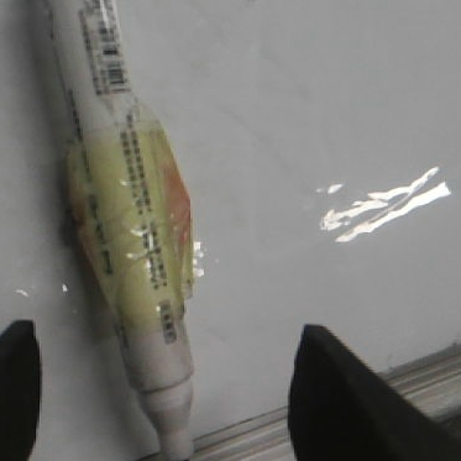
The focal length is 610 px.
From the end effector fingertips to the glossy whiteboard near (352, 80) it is 0.112 m.
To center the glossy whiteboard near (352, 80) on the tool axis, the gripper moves 0.057 m to the right and 0.038 m up.
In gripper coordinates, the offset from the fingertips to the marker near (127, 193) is 0.009 m to the left, 0.025 m up and 0.029 m forward.
